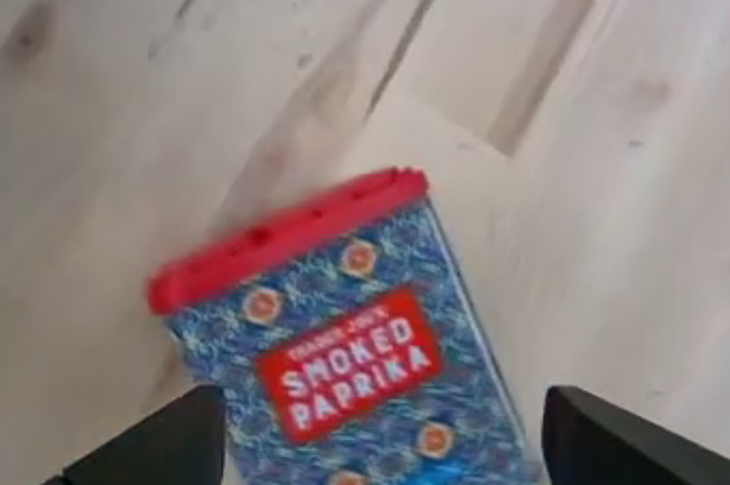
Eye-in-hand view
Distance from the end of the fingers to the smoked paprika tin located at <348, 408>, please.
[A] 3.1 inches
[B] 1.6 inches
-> [B]
